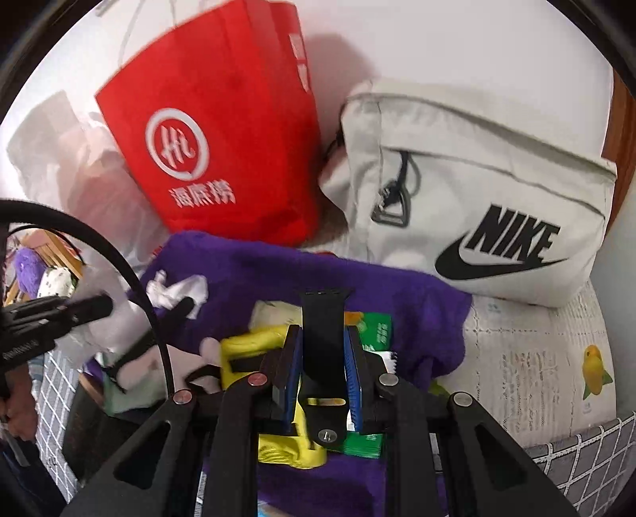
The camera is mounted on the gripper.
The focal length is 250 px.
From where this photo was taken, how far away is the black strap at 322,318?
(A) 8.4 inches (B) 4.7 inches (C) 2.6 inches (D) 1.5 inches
B
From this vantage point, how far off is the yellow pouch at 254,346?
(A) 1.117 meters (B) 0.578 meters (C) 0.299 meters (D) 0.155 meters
D
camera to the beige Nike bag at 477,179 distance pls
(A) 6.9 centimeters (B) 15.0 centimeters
B
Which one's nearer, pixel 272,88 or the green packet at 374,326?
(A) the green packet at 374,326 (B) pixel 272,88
B
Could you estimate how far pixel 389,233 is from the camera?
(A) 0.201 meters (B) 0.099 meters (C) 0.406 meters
A
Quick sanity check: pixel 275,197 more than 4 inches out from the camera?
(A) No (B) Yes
B
